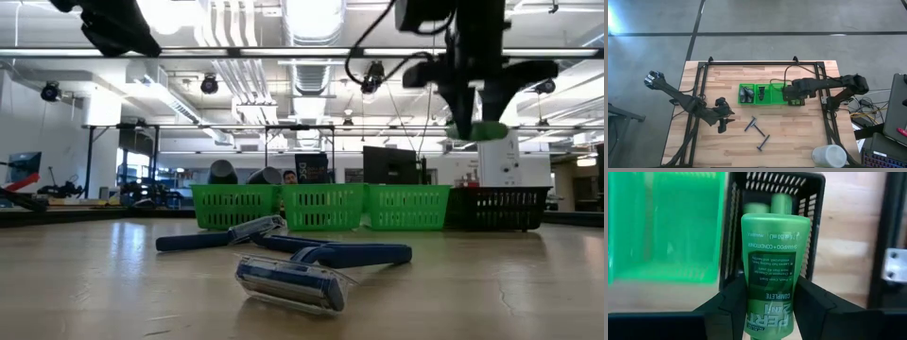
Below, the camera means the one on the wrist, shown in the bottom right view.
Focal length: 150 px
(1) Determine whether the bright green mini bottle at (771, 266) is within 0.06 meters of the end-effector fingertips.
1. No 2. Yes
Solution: 2
